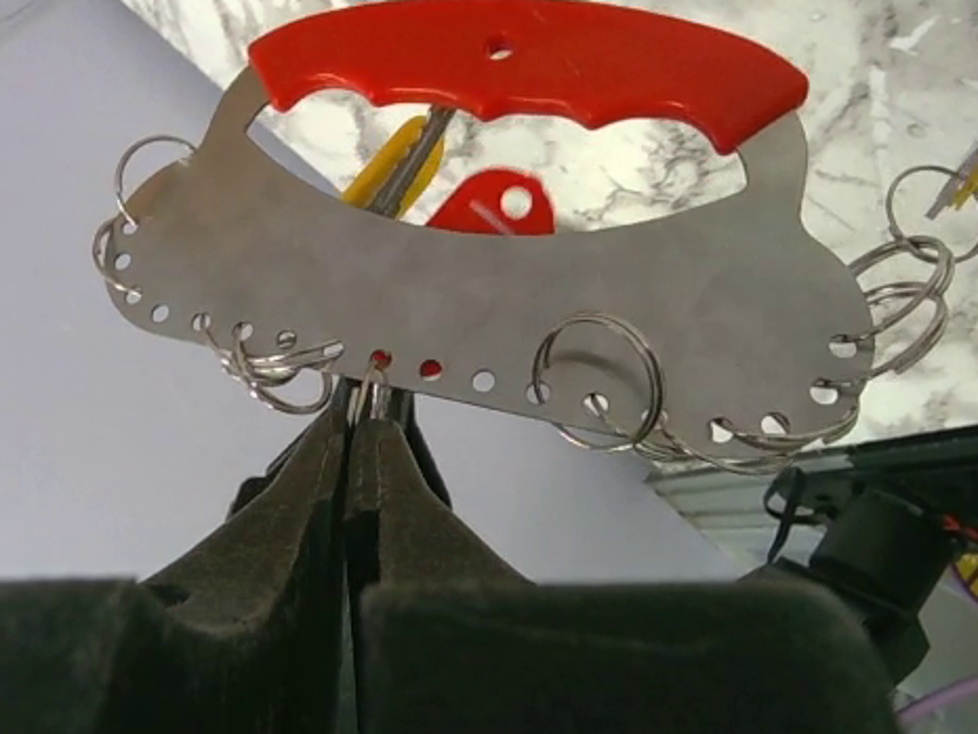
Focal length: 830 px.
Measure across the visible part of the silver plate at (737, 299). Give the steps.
Physical size ≈ 14.4 cm
Edges: (111, 230), (861, 294)
Size in the image = √((861 − 111)² + (294 − 230)²) = 753 px
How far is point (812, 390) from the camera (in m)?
0.133
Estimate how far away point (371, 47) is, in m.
0.163
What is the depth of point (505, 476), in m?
0.769
